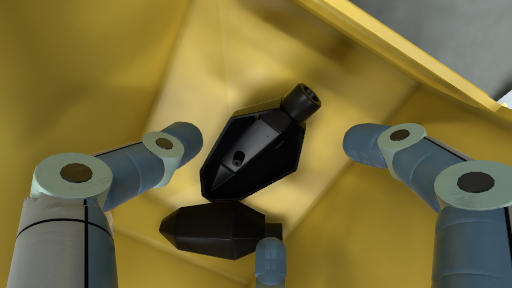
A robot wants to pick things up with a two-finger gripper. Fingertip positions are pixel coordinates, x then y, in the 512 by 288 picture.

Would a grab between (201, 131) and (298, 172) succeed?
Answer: Yes

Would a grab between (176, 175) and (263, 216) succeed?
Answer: No

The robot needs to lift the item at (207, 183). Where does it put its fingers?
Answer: [[206, 119], [301, 169]]

